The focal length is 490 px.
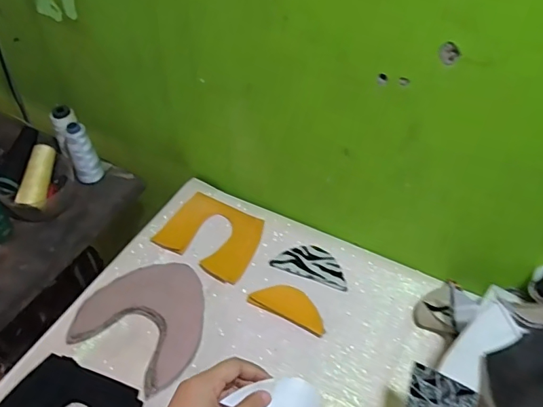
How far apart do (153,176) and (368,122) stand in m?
0.509

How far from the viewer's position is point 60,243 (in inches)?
29.96

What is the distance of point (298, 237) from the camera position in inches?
29.35

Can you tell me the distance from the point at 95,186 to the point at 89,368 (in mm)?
337

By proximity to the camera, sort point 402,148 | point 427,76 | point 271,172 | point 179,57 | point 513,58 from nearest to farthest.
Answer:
point 513,58
point 427,76
point 402,148
point 179,57
point 271,172

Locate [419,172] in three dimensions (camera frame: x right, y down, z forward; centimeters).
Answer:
(18.0, -3.8, 60.2)

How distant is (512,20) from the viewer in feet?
1.456

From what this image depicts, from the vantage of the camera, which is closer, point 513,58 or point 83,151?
point 513,58

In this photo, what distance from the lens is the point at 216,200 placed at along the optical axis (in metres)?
0.790

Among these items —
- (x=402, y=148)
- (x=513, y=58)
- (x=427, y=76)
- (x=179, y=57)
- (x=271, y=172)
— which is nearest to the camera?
(x=513, y=58)

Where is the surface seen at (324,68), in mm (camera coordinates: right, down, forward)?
(63, -160, 576)

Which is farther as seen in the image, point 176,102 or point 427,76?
point 176,102

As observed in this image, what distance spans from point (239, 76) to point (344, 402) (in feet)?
1.432

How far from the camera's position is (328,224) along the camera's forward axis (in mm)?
746

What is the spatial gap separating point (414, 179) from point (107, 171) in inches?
20.98

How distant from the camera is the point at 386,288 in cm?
69.3

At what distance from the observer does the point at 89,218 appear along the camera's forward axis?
0.783 meters

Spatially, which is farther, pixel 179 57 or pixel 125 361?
pixel 179 57

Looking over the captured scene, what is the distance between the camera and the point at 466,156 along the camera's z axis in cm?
54.7

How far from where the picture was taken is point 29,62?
0.869m

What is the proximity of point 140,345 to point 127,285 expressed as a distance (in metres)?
0.094

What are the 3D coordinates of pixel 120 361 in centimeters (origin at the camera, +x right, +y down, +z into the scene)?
(-19.4, 20.2, 61.6)

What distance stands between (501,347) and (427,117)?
0.249 m
